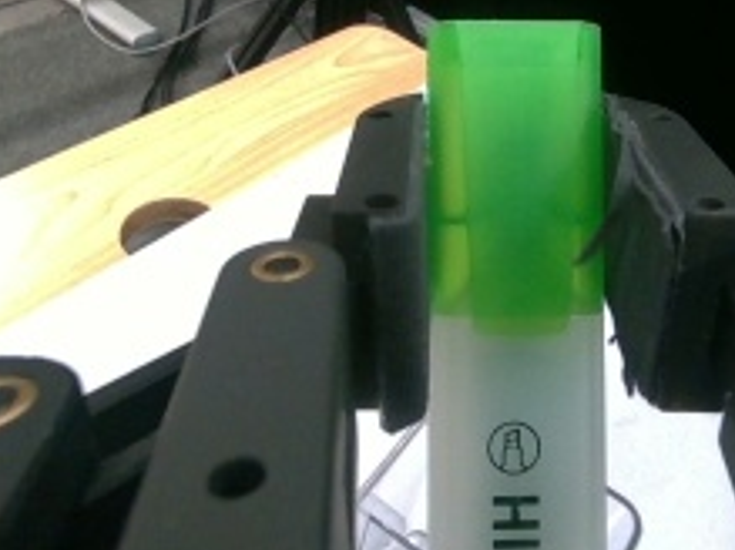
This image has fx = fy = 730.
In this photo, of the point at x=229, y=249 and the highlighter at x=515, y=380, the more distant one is the point at x=229, y=249.
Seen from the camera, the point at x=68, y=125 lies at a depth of 1.362 m.
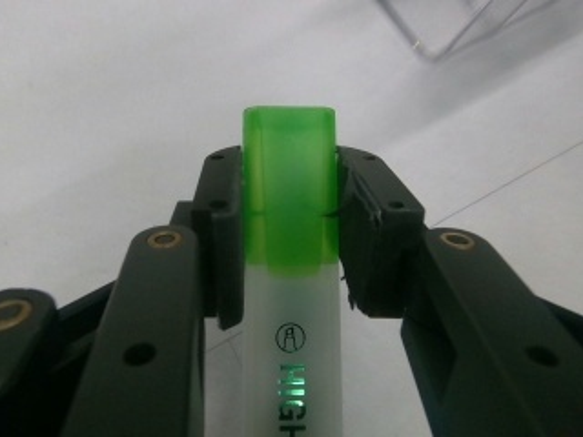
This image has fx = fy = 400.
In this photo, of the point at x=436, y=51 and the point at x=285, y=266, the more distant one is the point at x=436, y=51.
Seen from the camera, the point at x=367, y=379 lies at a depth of 0.138 m.
